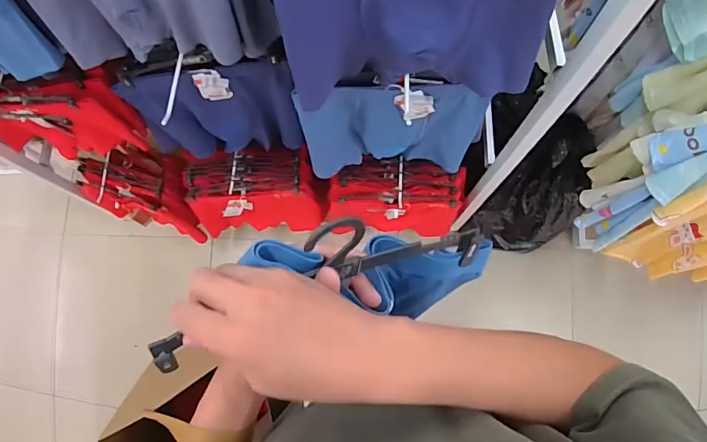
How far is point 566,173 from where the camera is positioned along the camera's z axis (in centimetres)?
113.5

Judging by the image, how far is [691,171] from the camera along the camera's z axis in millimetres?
609

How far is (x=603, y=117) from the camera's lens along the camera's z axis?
4.076 ft

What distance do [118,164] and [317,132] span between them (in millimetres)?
633

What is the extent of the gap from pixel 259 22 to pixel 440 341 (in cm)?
47.8

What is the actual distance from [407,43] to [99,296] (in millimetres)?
1425

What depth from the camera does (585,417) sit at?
0.953 ft

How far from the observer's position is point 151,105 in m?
0.783

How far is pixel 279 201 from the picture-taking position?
1.152 m

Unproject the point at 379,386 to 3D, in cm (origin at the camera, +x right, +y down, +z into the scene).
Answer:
(1.6, 10.0, 27.8)

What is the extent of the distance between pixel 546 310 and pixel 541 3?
3.907 feet

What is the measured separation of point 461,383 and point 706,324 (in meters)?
1.644

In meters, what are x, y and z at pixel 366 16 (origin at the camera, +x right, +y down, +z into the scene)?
(0.016, -0.229, 0.503)

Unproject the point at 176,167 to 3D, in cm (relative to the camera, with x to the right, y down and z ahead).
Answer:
(-45.1, -14.0, 116.6)

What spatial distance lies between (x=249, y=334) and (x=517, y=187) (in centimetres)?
113.4

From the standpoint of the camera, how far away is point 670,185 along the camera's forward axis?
0.656 meters

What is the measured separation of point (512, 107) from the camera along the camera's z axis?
1.386m

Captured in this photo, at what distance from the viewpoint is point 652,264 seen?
954 millimetres
